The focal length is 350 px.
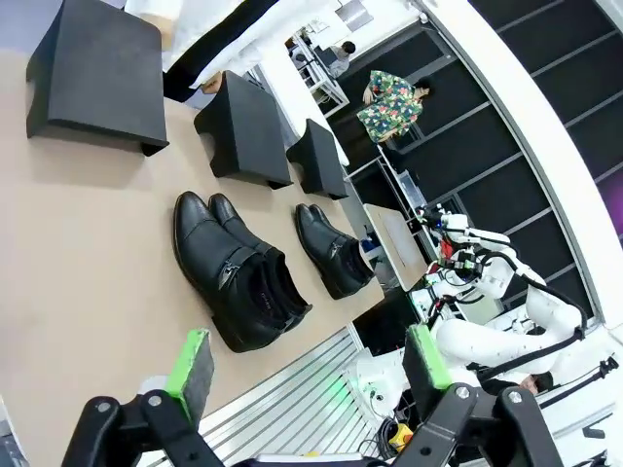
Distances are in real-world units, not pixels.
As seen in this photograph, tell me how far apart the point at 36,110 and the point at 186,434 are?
45.6 cm

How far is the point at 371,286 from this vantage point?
1171 millimetres

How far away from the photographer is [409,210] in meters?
4.77

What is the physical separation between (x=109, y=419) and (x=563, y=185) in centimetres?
486.9

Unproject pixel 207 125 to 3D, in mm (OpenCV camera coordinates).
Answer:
(-221, -242, 710)

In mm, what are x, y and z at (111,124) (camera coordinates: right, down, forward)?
(-267, -154, 404)

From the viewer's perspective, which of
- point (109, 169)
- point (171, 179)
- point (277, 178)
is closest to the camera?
point (109, 169)

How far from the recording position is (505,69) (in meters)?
3.79

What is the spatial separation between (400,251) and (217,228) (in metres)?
1.98

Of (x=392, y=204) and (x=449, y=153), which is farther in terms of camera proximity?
(x=392, y=204)

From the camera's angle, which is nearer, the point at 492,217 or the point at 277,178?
the point at 277,178

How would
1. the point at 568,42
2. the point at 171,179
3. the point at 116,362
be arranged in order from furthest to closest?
the point at 568,42
the point at 171,179
the point at 116,362

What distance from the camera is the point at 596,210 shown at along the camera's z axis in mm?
3442

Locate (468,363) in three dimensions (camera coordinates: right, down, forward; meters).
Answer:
(0.456, 0.360, 0.907)

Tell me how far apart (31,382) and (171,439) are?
11.45 inches

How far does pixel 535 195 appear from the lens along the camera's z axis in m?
4.10

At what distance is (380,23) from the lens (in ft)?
15.15

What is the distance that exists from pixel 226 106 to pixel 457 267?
899mm

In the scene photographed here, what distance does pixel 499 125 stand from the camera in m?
4.24

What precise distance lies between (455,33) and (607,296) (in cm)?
410.5

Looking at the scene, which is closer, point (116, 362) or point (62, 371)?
point (62, 371)

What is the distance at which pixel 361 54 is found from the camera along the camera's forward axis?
4914 mm

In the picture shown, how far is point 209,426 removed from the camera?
54.7 centimetres
